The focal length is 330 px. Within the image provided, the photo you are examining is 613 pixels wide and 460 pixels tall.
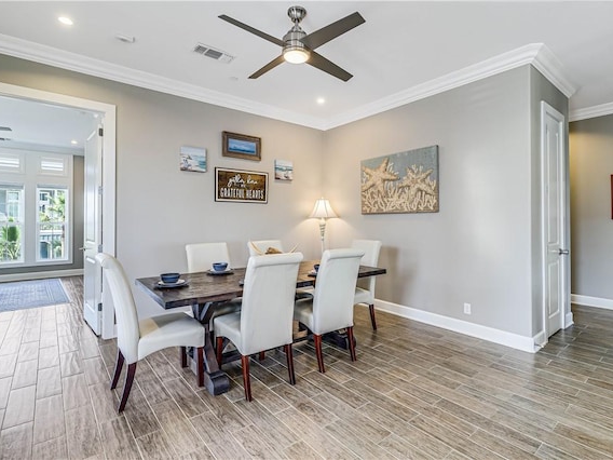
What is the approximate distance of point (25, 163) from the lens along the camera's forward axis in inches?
281

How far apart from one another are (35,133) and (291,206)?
5.23m

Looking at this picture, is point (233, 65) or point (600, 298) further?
point (600, 298)

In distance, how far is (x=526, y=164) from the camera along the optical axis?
3100 mm

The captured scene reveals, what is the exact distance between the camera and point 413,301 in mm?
4152

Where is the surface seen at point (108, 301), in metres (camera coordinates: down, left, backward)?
(0.78, 2.14, -3.57)

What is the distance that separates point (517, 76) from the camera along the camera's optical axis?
315 cm

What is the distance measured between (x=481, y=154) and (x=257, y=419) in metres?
3.28

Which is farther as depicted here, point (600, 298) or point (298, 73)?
point (600, 298)

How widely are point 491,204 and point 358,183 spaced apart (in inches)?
75.8

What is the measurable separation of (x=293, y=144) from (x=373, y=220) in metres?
1.74

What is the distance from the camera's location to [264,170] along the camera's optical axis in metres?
4.77

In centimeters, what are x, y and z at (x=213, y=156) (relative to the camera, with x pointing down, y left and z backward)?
(-96, 121, -426)

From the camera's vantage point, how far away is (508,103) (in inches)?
127

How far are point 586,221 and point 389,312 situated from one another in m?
3.26

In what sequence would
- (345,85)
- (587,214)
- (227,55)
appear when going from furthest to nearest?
(587,214) → (345,85) → (227,55)

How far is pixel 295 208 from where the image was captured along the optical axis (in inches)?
201

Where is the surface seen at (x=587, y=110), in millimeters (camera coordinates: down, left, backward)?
(-1712, -4037, -4594)

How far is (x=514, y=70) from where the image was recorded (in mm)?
3164

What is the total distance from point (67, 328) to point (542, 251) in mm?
5328

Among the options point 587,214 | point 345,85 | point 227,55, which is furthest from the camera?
point 587,214

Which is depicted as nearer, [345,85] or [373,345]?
[373,345]

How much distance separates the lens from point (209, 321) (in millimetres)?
2675
